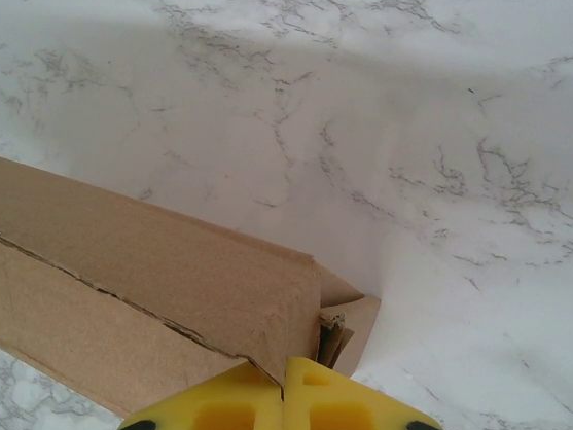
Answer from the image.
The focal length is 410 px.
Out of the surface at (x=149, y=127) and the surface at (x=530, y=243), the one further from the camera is the surface at (x=149, y=127).
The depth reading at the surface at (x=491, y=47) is 0.261 m.
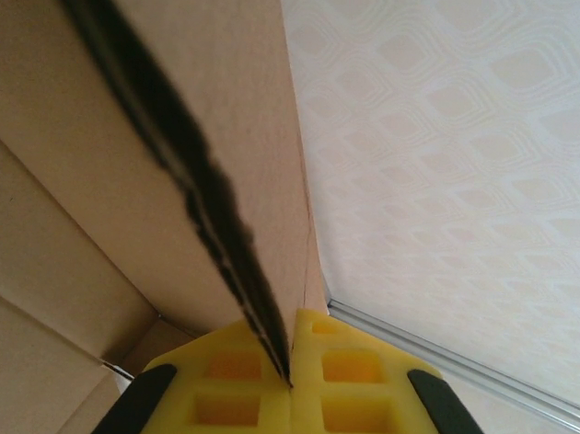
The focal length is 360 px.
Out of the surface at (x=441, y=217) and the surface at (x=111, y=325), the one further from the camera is the surface at (x=441, y=217).
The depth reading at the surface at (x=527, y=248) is 0.324 m.
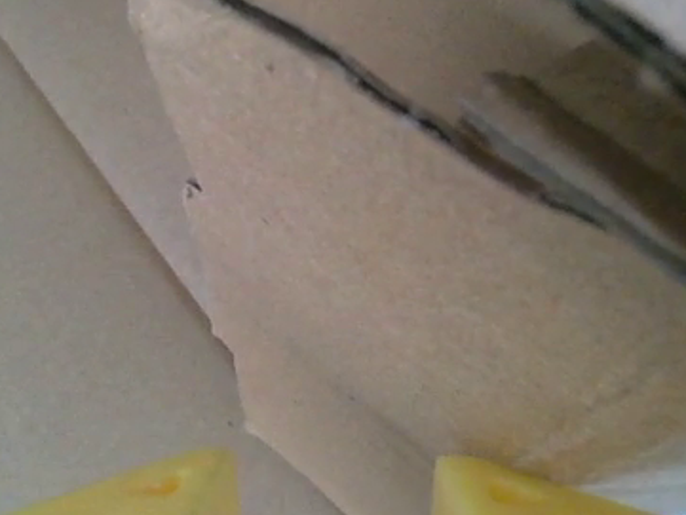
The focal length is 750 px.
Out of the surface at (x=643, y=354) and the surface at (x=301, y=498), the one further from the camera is the surface at (x=301, y=498).
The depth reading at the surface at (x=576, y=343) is 0.068 m.
